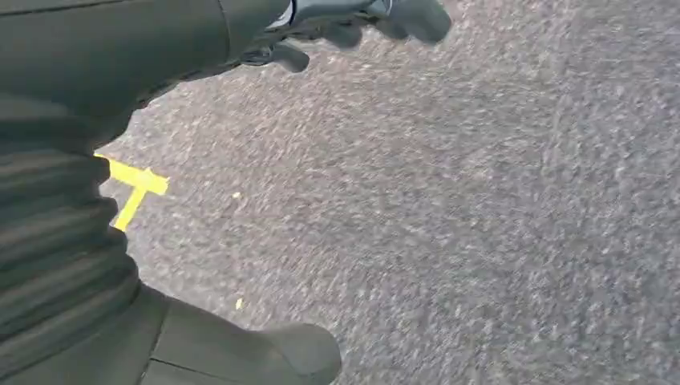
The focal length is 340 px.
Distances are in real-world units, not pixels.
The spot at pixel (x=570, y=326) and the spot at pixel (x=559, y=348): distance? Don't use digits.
One inch
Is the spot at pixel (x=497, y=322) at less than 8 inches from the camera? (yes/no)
No
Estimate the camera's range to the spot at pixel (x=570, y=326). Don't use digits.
Fourteen inches
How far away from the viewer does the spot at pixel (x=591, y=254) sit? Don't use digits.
Fourteen inches
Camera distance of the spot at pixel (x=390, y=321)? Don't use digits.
Sixteen inches
